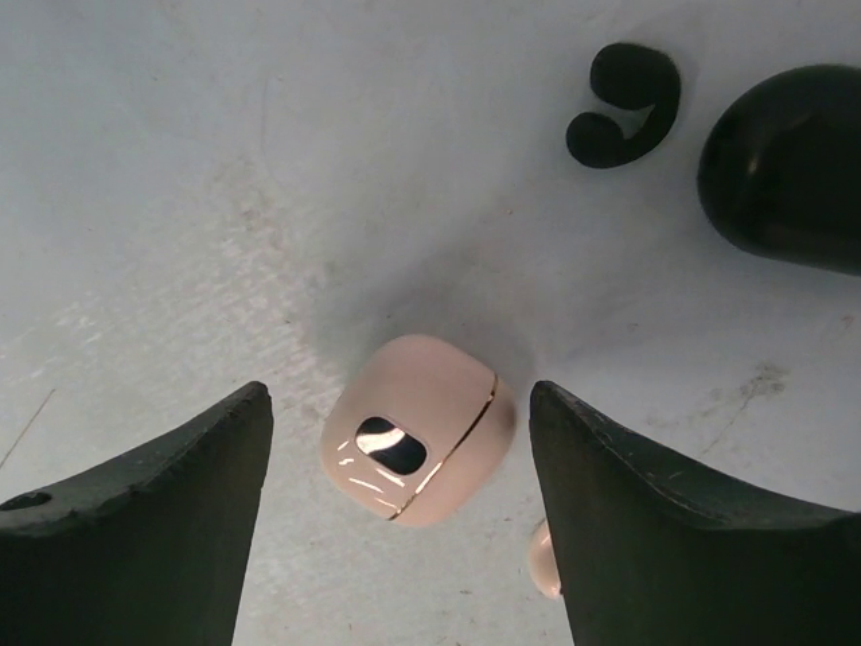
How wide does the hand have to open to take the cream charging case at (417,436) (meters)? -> 0.044 m
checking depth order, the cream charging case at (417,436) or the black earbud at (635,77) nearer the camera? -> the black earbud
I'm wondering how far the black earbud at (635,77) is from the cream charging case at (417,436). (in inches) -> 3.8 in
